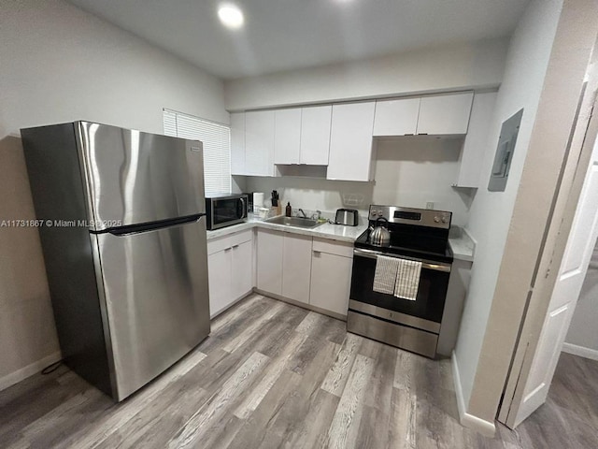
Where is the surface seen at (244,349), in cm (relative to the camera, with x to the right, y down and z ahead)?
(-46, 105, 202)

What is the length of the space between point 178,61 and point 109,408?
9.35 ft

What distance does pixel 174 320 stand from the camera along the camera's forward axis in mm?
1736

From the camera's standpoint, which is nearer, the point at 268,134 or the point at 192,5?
the point at 192,5

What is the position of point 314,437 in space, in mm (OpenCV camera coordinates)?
(88, 1211, 1361)

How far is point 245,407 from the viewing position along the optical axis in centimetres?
152

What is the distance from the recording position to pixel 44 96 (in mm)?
1534

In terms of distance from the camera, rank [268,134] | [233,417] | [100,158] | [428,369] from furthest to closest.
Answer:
[268,134], [428,369], [233,417], [100,158]

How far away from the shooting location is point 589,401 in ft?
5.38

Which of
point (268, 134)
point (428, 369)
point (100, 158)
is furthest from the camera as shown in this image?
point (268, 134)

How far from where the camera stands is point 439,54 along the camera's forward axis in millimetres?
1922

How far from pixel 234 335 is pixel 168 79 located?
97.4 inches

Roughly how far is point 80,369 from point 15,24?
2166 mm

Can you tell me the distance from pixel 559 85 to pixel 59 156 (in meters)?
2.43

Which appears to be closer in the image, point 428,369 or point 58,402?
point 58,402

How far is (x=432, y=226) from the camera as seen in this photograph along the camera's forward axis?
221cm

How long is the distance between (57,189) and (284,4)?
176cm

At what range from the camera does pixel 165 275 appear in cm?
162

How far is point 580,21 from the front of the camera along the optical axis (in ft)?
3.18

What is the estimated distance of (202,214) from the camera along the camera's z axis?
186cm

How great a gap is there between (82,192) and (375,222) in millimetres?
2187

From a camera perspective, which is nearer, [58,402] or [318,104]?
[58,402]

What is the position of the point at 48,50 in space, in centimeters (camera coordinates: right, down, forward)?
(-159, -111, 152)
